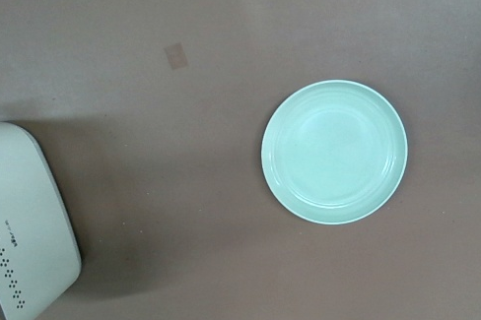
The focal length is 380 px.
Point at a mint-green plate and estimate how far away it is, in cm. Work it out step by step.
Pixel: (334, 152)
Edges: (273, 192), (395, 111)
Apparent span = √((395 − 273)² + (192 − 111)²) = 146 px
Physical span ≈ 19.9 cm
Distance from the camera = focal length × physical span ÷ apparent span = 380 × 19.9 ÷ 146 = 51.8 cm
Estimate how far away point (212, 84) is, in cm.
51.1
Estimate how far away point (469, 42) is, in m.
0.506
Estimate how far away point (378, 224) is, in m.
0.573
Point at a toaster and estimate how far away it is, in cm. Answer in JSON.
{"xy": [18, 226], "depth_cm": 44.0}
